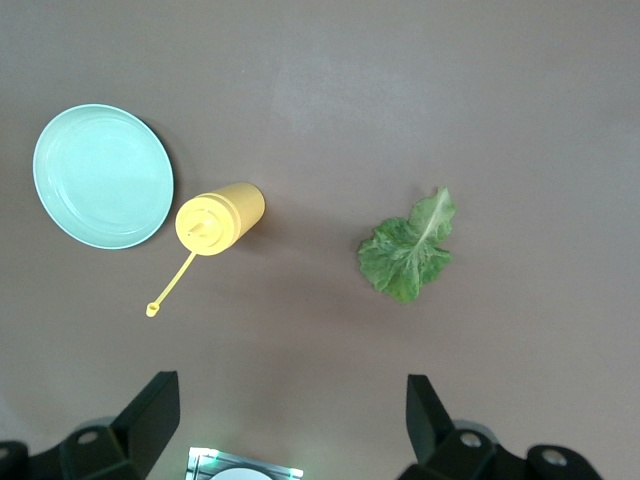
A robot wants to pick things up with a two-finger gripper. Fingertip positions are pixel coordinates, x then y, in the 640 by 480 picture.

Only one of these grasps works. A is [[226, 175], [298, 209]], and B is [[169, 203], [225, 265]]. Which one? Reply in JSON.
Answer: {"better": "B", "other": "misses"}

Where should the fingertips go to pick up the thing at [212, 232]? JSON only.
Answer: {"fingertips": [[188, 192], [220, 257]]}

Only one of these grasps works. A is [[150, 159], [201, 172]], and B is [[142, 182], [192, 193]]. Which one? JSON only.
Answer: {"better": "B", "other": "slips"}

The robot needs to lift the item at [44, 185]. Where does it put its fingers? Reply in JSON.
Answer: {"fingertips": [[74, 242], [88, 212]]}

